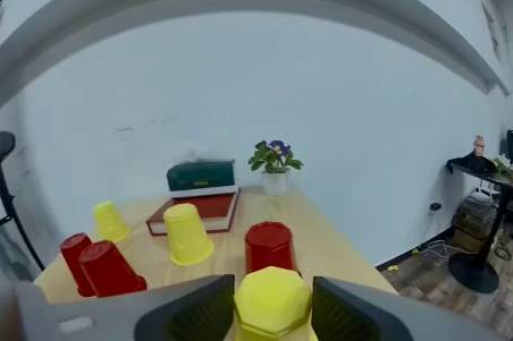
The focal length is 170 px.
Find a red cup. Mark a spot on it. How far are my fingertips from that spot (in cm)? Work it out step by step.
Where the fingertips would meet: at (264, 274), depth ≈ 10.7 cm
Red cup: at (269, 244), depth ≈ 15.6 cm
Forward = object depth − fingertip depth = 15.6 − 10.7 = 4.9 cm
Right of the fingertips ≈ 0.2 cm
Down from the fingertips ≈ -0.6 cm
Distance = √(forward² + right² + down²) = √(4.9² + 0.2² + (-0.6)²) = 4.9 cm
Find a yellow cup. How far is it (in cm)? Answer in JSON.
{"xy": [274, 329], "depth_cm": 8.4}
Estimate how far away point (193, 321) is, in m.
0.06
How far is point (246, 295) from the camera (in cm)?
9.8
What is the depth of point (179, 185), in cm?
36.2
